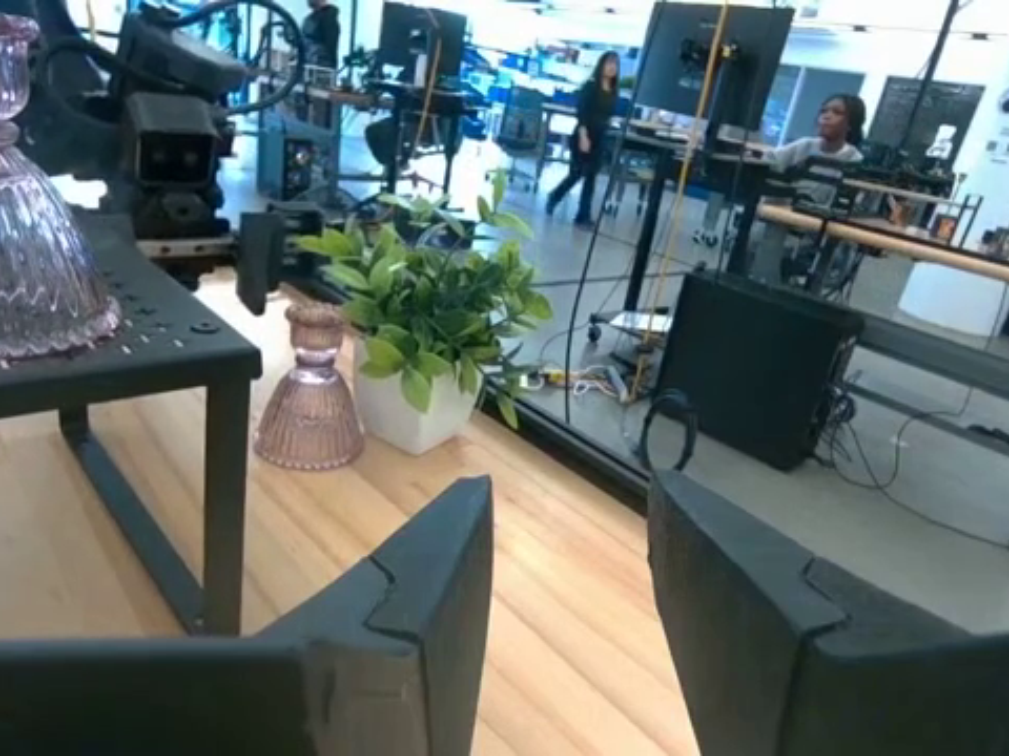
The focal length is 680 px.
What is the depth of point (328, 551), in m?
0.361
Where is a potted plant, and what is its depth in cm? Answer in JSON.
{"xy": [446, 297], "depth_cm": 41.3}
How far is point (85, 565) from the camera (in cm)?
31.3
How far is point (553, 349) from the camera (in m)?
3.092
